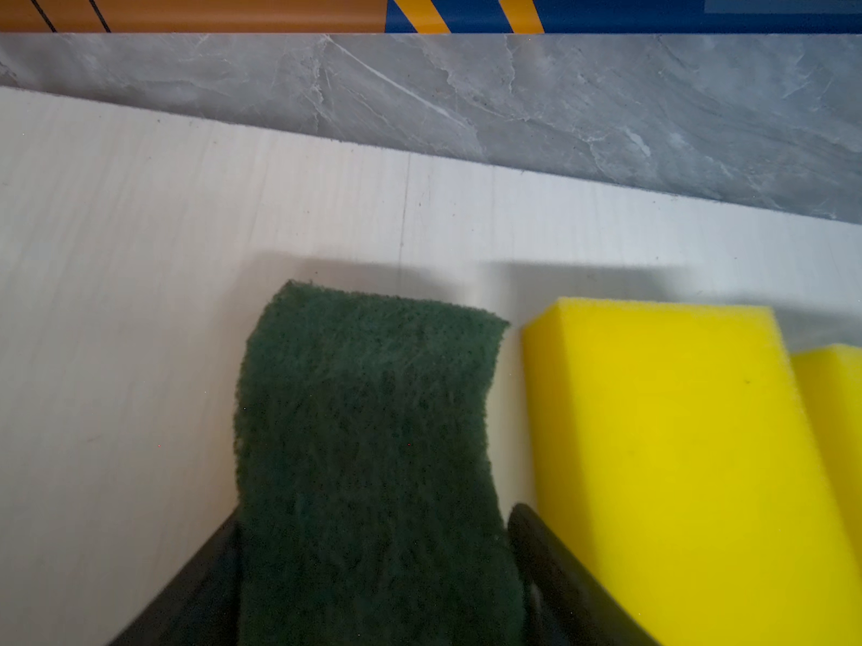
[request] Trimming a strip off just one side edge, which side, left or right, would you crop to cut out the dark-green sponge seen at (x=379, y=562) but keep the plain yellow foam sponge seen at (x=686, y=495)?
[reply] left
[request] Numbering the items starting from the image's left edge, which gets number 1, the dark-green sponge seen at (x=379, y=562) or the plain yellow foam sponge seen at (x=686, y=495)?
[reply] the dark-green sponge
